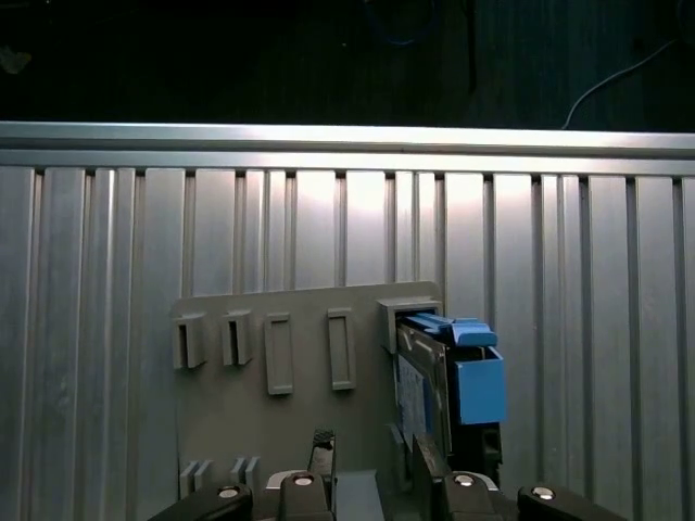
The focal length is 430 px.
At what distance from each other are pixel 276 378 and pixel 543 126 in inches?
44.47

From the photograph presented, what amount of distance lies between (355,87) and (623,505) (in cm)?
107.3

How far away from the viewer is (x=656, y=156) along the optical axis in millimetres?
353

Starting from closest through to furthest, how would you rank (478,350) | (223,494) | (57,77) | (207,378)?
(223,494)
(478,350)
(207,378)
(57,77)

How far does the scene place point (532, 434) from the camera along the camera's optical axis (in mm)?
338

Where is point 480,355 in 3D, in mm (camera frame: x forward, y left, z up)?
(184, -57, -39)

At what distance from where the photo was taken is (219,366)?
0.326 m

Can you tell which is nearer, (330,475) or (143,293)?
(330,475)

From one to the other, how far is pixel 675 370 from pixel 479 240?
192 millimetres

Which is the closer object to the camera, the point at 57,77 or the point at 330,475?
the point at 330,475

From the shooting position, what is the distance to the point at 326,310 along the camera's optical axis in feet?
1.078

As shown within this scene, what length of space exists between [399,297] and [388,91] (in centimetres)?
96.1

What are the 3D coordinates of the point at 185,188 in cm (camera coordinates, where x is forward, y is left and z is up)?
(33.8, 12.9, 6.1)

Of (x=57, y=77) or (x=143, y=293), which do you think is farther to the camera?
(x=57, y=77)

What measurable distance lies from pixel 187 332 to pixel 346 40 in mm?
1088

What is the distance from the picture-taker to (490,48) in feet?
3.851

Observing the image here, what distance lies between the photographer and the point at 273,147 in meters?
0.343

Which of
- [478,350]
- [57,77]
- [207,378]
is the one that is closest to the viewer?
[478,350]

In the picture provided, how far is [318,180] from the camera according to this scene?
34.1 centimetres

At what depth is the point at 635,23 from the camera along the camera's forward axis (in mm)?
1198

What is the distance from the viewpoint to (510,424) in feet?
1.107

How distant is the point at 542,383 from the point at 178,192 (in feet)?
1.067

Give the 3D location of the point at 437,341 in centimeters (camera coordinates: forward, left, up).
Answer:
(20.0, -4.1, -3.5)
